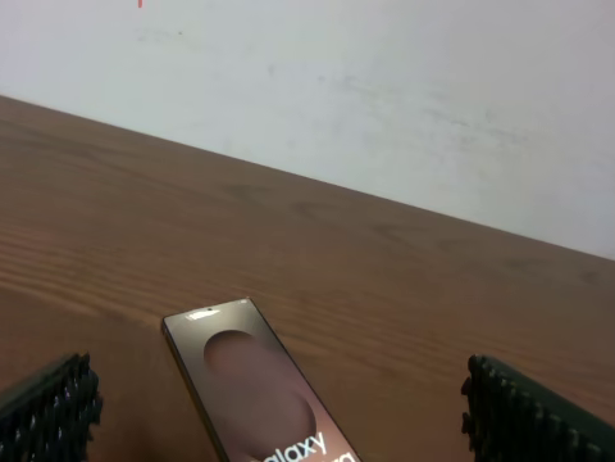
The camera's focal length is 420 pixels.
Query: Report the depth value at the phone at (x=259, y=401).
Result: The phone at (x=259, y=401) sits about 27.1 cm away.
Query: What's the camera's distance to pixel (x=106, y=184)?
Result: Looks like 44.3 cm.
Query: Which sits in front relative to the camera, pixel (x=126, y=213) or pixel (x=242, y=34)?
Result: Pixel (x=126, y=213).
Query: distance camera pixel (x=110, y=354)
Result: It's 27.2 cm away.
Query: Can you tell how far pixel (x=463, y=402) is from the camera?
Result: Looks like 33.9 cm.
Query: Could you estimate how far pixel (x=345, y=333) is from the camera?
Result: 36.4 cm from the camera.
